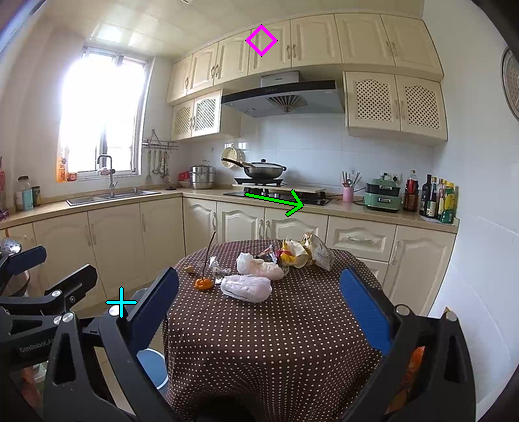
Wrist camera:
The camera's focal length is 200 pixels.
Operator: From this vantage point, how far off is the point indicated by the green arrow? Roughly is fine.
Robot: about 114 cm
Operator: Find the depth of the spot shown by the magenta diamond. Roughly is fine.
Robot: about 120 cm
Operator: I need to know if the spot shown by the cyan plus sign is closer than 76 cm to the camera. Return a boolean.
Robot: false
